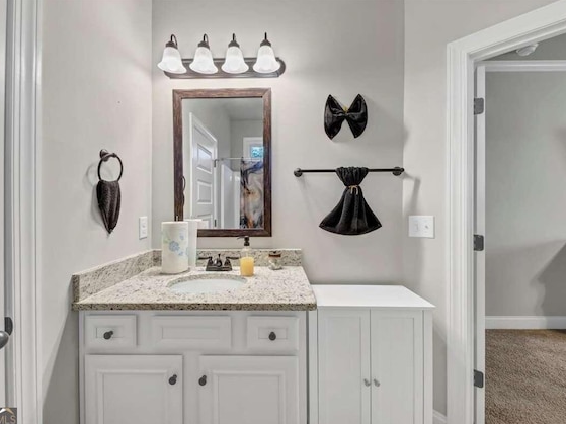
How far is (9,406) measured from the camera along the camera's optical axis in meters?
0.75

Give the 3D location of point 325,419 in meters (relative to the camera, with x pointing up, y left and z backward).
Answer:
(-0.89, -0.18, -1.12)

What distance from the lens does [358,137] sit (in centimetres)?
163

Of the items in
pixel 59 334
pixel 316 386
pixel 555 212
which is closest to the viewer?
pixel 59 334

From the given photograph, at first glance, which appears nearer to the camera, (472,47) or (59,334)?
(59,334)

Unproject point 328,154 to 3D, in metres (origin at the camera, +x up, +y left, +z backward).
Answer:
(0.36, -0.28, -1.64)

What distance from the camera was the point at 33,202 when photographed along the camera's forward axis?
2.67 ft

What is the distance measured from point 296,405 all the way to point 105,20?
1.88 m

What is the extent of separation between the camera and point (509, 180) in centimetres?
259

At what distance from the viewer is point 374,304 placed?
1.20 m

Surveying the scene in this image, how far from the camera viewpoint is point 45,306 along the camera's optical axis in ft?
2.88

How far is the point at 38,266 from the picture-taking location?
84 centimetres

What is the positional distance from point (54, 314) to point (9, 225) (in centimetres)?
38

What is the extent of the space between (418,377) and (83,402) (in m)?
1.37

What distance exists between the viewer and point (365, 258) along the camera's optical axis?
164cm

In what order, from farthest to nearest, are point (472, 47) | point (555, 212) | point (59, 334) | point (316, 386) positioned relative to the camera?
1. point (555, 212)
2. point (472, 47)
3. point (316, 386)
4. point (59, 334)

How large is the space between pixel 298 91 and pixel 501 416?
2.28 m

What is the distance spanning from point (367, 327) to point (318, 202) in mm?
757

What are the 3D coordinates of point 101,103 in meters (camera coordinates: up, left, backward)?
(0.49, 0.82, -1.17)

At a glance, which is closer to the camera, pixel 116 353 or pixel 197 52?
pixel 116 353

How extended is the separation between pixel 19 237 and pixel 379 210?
64.5 inches

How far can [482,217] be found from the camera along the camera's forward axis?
1.42 meters

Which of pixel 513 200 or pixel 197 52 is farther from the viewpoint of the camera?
pixel 513 200
